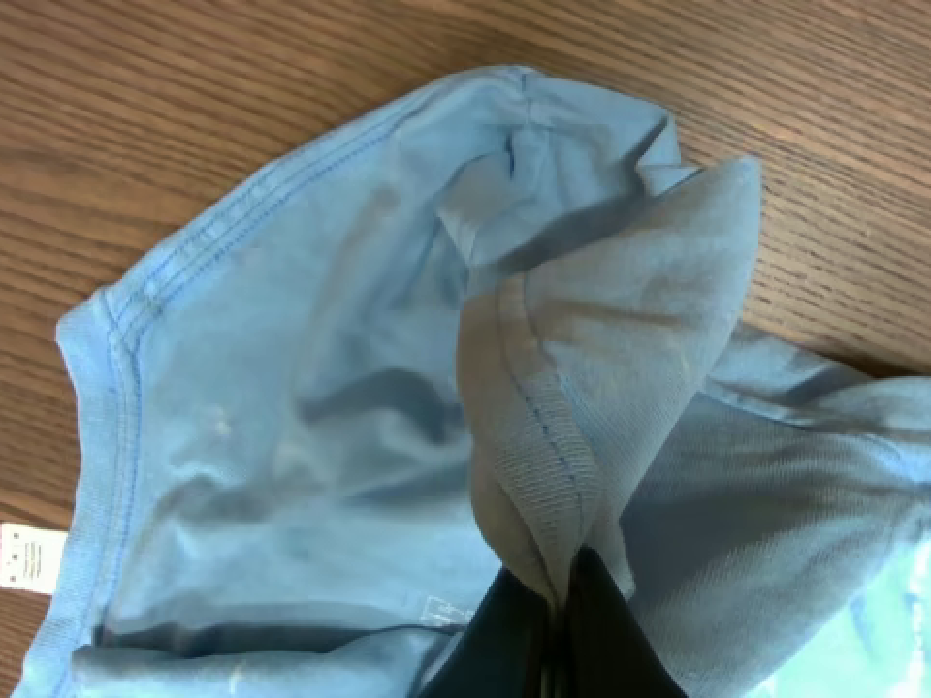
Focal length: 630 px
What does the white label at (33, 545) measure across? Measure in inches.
0.9
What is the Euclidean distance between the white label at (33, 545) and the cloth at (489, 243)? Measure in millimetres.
206
